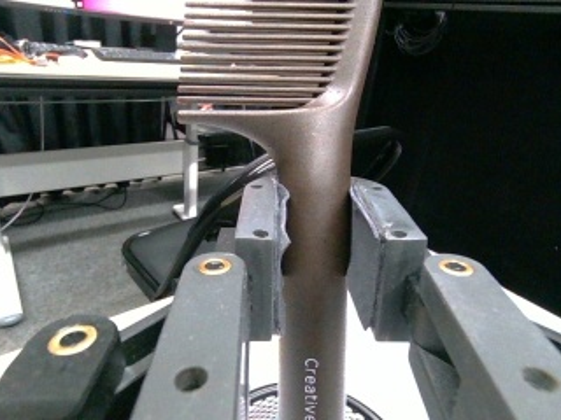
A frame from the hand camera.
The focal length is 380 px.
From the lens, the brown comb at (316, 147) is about 9.7 centimetres away.
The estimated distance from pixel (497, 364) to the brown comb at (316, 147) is 6.2 centimetres.
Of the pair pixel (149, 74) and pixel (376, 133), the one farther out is pixel (149, 74).
